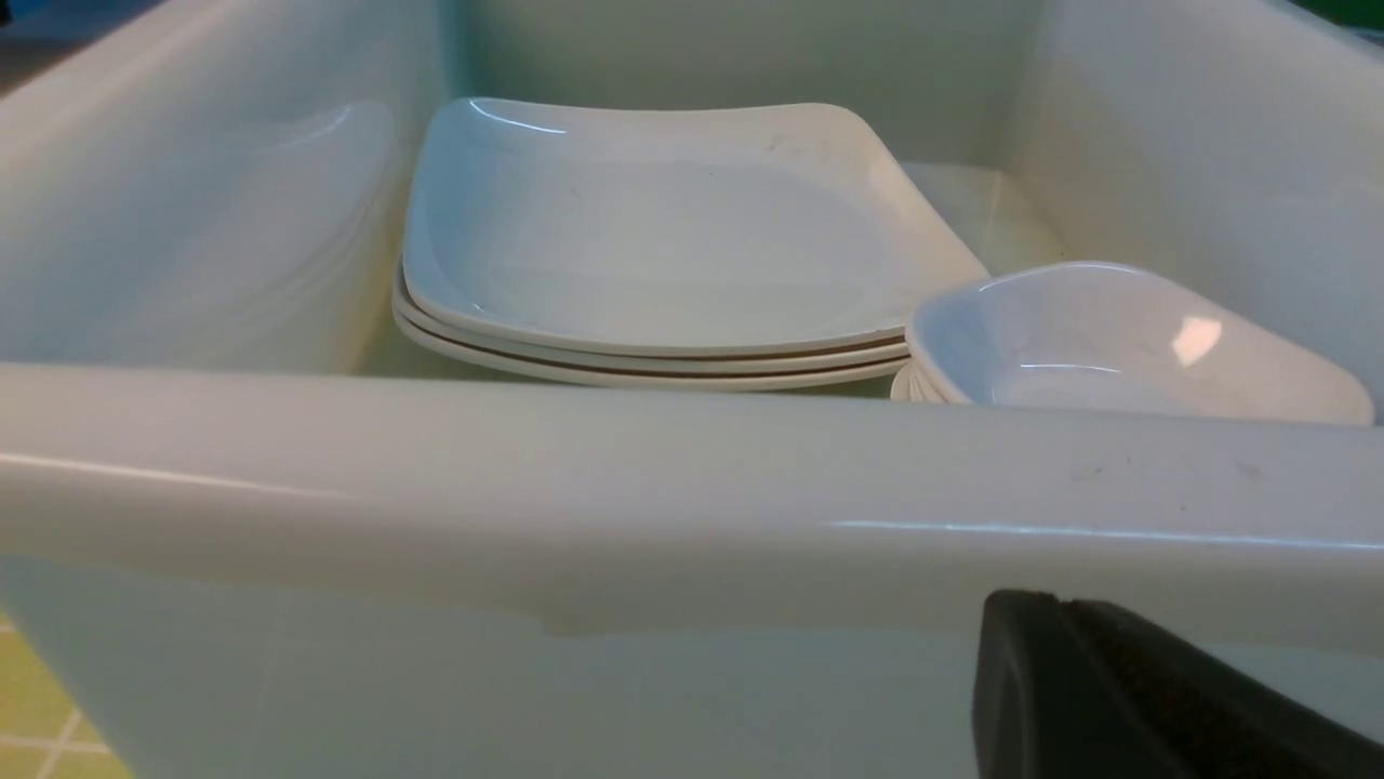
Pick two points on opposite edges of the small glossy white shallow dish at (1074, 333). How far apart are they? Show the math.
Physical size ≈ 12.1 cm
Edge pixels: (909, 325), (1301, 348)
Size in the image = √((1301 − 909)² + (348 − 325)²) = 393 px
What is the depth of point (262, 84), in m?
0.304
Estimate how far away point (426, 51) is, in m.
0.485
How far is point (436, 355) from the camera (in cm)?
37.1
